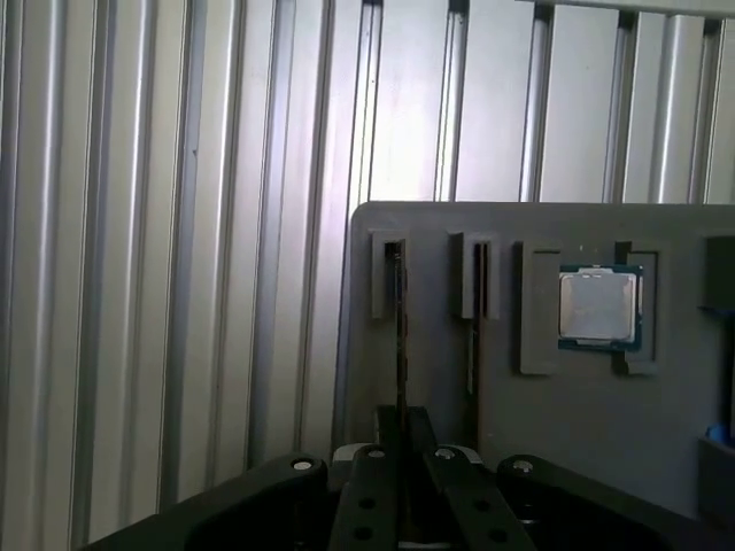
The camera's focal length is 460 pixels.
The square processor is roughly 34 mm across.
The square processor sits 193 mm from the camera.
